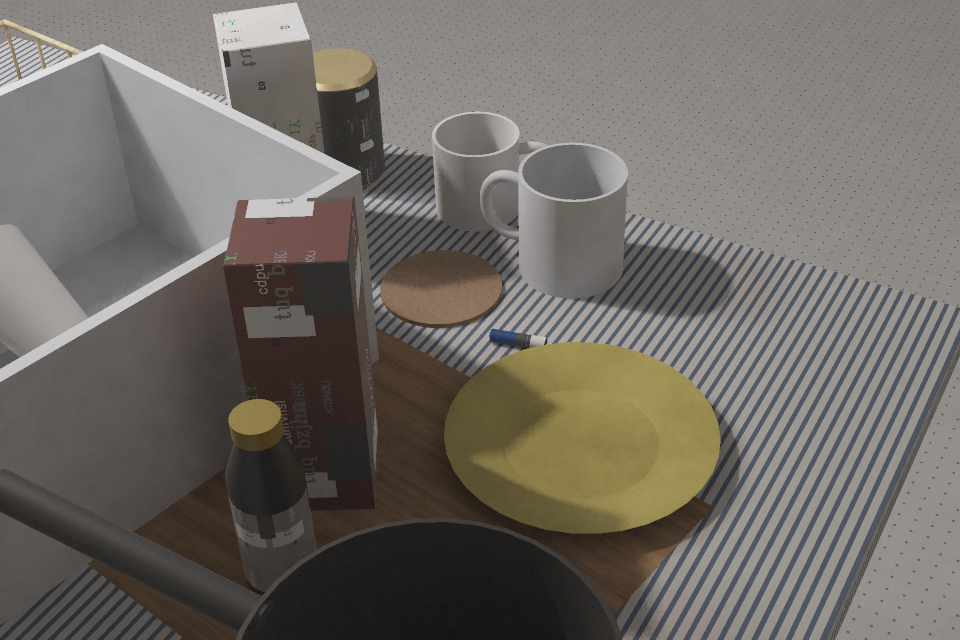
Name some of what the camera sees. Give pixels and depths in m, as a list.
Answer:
- mug (474,170): 1.110 m
- coaster (441,289): 1.080 m

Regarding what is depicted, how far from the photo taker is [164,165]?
1079 millimetres

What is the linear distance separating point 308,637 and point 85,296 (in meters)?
0.46

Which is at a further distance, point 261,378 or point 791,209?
point 791,209

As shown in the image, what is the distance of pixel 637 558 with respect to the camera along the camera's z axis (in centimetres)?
85.8

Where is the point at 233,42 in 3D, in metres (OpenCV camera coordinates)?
(-0.188, -0.212, 1.012)

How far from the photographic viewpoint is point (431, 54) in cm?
331.7

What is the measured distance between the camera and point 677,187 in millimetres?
2822

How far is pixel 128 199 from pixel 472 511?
0.46m

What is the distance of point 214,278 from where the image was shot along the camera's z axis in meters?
0.85

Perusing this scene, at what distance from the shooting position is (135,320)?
0.81 meters

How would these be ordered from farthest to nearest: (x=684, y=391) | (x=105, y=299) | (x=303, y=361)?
1. (x=105, y=299)
2. (x=684, y=391)
3. (x=303, y=361)

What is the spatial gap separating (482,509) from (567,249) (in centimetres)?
24.5

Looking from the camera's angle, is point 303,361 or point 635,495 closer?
point 303,361

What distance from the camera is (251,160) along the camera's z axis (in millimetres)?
983

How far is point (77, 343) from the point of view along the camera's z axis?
0.78 meters

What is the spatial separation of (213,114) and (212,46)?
2.50 metres

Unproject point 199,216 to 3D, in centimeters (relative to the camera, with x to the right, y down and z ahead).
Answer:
(-22.9, -8.4, 108.1)
